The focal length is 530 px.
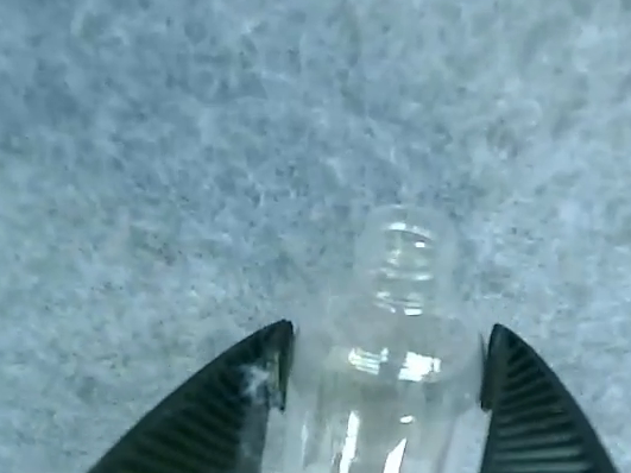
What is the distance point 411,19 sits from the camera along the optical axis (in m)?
0.104

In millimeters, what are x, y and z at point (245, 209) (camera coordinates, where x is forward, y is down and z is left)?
(126, -6, 16)

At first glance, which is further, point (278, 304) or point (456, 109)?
point (278, 304)

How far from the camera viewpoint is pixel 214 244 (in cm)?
13.2

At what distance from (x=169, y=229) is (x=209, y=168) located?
2.0cm

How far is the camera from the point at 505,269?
125 millimetres

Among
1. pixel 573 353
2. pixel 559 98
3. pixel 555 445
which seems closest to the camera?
pixel 555 445

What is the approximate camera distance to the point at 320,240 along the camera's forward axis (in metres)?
0.128

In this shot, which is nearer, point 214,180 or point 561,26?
point 561,26

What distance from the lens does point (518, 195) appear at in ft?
0.383

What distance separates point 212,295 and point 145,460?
0.058 m

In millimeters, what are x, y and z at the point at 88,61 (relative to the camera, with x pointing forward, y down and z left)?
(116, -37, 47)

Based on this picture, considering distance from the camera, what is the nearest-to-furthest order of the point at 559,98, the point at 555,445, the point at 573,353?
the point at 555,445, the point at 559,98, the point at 573,353

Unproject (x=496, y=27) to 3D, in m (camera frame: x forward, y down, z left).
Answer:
(0.103, -0.040, -0.035)

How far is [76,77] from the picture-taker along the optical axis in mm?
118

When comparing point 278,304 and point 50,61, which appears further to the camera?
point 278,304

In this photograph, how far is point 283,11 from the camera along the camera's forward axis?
0.349 feet

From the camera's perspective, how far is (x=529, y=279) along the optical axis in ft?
0.412

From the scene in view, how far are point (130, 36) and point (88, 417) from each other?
11.2 centimetres

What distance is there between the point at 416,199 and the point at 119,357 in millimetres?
93

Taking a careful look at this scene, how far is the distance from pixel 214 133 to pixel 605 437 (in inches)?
5.15

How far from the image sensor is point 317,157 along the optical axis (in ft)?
0.389
